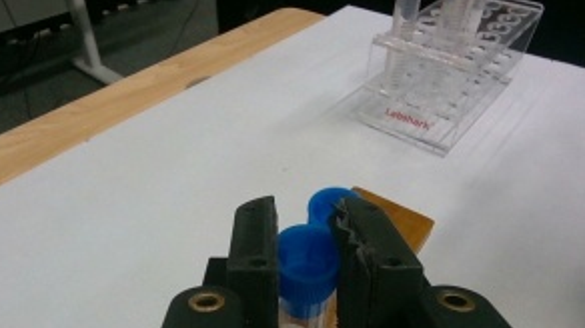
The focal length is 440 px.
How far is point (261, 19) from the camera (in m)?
0.58
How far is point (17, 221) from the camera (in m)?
0.28
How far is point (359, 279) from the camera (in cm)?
7.9
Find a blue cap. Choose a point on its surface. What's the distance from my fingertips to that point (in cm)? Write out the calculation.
Where the fingertips would meet: at (301, 249), depth ~ 11.4 cm
Blue cap: at (307, 243), depth ~ 9.1 cm
Ahead = object depth - fingertip depth = 9.1 - 11.4 = -2.3 cm
Right of the fingertips ~ -0.1 cm
Down from the fingertips ~ -0.3 cm
Straight-line distance = sqrt(ahead**2 + right**2 + down**2) = sqrt((-2.3)**2 + (-0.1)**2 + (-0.3)**2) = 2.3 cm
